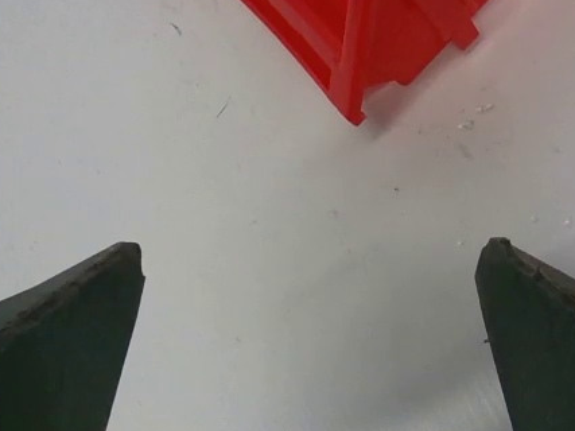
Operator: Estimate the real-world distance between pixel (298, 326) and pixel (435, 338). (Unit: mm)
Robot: 64 millimeters
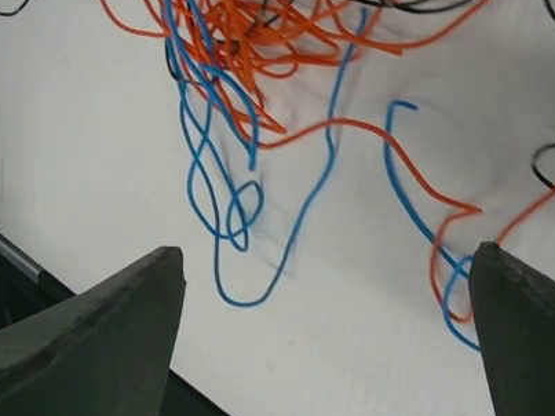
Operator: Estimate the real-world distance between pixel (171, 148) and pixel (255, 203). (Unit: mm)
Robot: 53 millimeters
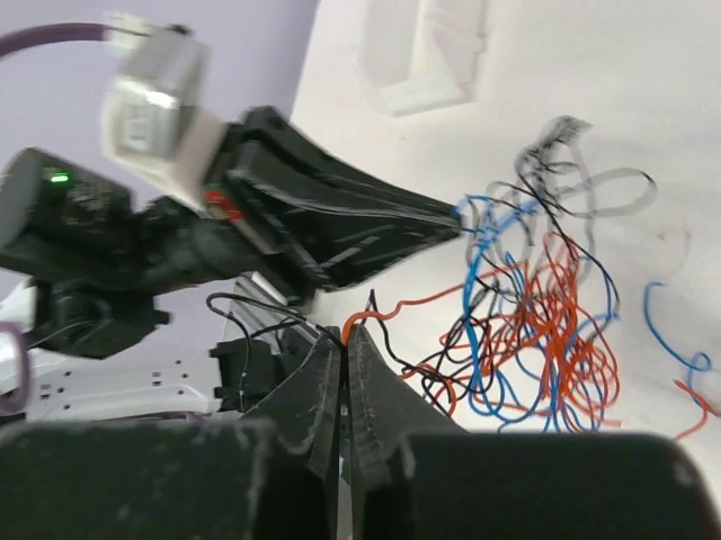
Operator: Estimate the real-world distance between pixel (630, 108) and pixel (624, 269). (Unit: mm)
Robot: 121 millimeters
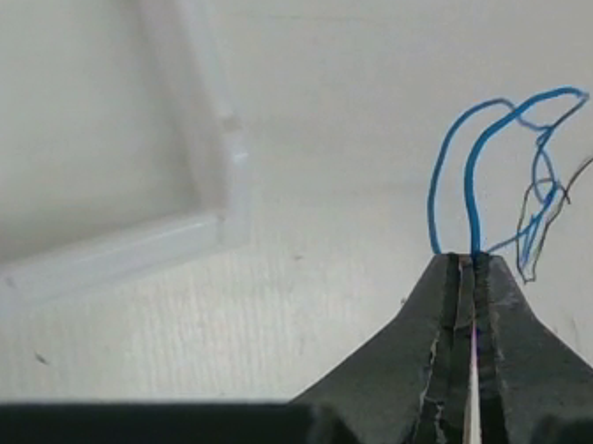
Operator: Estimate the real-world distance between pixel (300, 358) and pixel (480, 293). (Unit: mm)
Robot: 346 millimeters
